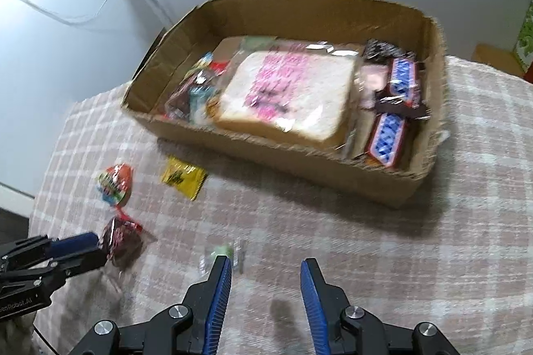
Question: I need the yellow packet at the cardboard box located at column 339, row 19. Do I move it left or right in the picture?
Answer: right

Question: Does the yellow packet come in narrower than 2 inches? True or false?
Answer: True.

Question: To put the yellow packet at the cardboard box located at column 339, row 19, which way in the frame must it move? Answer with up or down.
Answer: up

